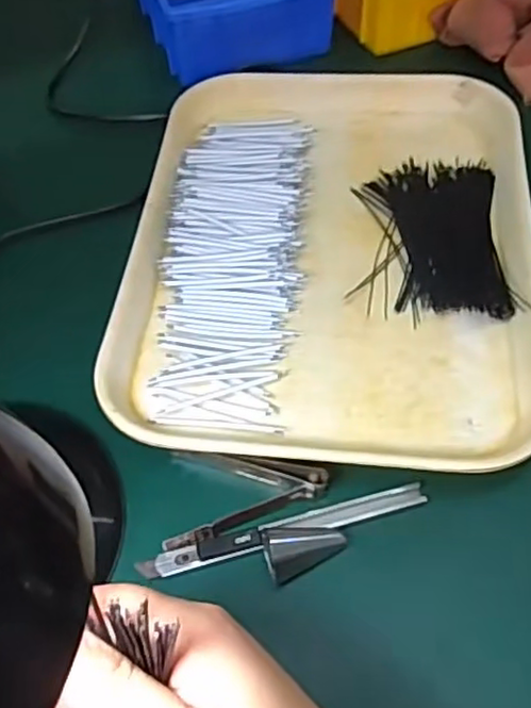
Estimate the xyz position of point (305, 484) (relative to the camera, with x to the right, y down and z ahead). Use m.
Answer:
(0.019, 0.061, 0.321)

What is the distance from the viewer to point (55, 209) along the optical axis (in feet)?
1.59

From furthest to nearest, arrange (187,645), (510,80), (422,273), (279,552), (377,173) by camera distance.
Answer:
(510,80)
(377,173)
(422,273)
(279,552)
(187,645)

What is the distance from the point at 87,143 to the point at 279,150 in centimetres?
16.0

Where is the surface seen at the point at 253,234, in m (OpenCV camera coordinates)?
(-0.007, -0.070, 0.414)

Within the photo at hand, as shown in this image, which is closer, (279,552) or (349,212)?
(279,552)

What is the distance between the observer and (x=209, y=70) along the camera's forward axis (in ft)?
1.72

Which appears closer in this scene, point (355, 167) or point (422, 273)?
point (422, 273)

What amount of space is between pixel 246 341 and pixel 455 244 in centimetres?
14.0

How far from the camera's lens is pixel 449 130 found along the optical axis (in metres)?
0.48

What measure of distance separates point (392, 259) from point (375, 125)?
12.5cm

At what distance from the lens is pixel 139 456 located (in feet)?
1.14

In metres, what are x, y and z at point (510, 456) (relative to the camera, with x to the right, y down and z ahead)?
(0.114, 0.048, 0.328)

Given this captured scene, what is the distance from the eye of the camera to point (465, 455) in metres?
0.34

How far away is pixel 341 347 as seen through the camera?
1.247ft

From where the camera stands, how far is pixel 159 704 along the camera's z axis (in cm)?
18.7

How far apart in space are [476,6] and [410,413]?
32.5cm

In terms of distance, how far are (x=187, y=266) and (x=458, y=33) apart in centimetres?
29.2

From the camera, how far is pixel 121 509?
0.33 meters

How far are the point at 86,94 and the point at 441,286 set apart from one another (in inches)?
12.69

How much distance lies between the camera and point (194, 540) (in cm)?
31.2

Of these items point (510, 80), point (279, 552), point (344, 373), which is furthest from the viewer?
point (510, 80)

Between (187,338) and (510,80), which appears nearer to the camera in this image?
(187,338)
